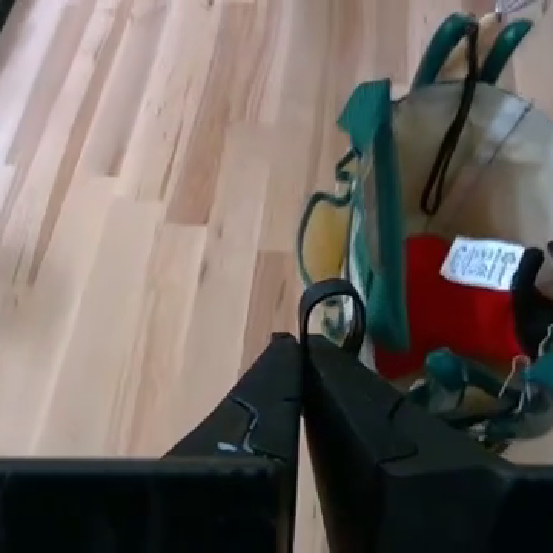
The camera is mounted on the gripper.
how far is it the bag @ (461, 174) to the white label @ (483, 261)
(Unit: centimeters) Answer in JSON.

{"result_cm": 8.5}

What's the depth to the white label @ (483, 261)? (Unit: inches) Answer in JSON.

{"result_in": 10.6}

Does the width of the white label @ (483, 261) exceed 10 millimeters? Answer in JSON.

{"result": true}

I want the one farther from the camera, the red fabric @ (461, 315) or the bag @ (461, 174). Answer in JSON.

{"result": "bag"}

